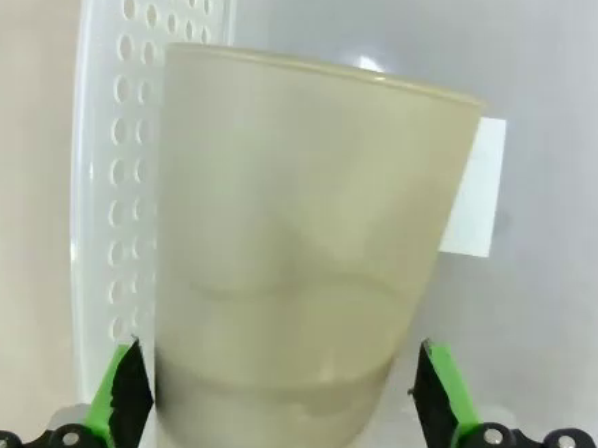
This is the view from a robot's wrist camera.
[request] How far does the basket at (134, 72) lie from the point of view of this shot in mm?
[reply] 144 mm
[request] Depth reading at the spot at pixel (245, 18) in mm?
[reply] 193 mm
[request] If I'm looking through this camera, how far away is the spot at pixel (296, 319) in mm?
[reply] 117 mm
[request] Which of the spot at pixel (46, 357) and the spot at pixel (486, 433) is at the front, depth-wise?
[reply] the spot at pixel (486, 433)
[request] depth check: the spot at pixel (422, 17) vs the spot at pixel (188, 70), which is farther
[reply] the spot at pixel (422, 17)
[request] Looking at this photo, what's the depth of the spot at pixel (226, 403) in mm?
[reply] 127 mm
